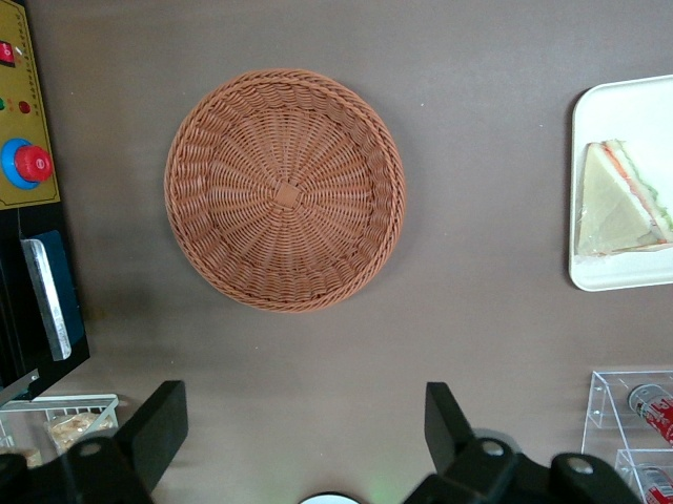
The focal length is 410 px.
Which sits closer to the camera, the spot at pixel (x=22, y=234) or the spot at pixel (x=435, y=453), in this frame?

The spot at pixel (x=435, y=453)

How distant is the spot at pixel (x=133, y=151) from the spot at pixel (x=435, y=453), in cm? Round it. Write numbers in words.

Fifty-four centimetres

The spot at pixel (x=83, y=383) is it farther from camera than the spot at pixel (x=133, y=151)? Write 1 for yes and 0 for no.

1

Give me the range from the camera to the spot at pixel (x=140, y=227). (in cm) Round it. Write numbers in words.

Fifty-six centimetres

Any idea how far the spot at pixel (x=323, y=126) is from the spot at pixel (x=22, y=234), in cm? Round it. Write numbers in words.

Thirty-seven centimetres

